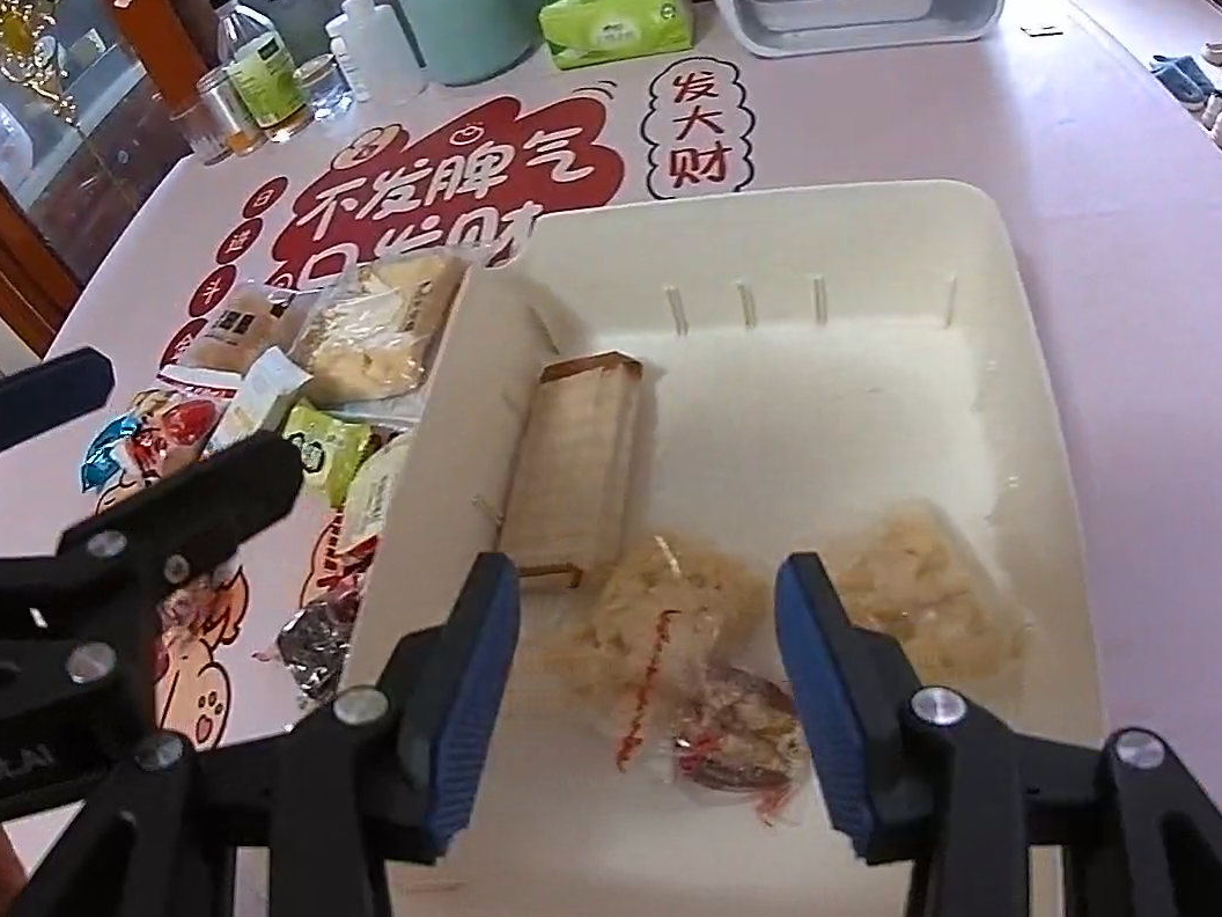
Edge to edge, the brown paper packet spans 58 mm.
Looking through the camera, the brown paper packet is about 327 mm away.
The distance from the camera to the white bin is 311 mm.
